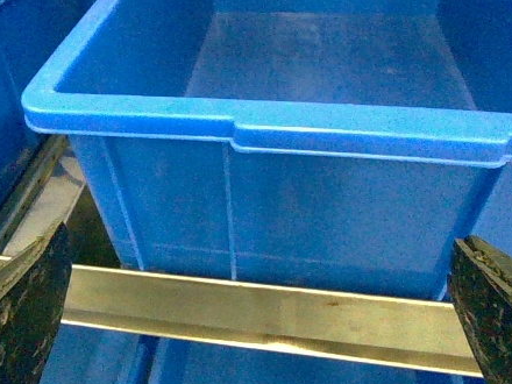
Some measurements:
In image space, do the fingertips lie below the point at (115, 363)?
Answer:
no
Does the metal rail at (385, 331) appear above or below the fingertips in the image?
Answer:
below
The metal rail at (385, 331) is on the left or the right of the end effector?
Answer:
right
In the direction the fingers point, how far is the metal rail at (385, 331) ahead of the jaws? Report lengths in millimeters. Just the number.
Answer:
125
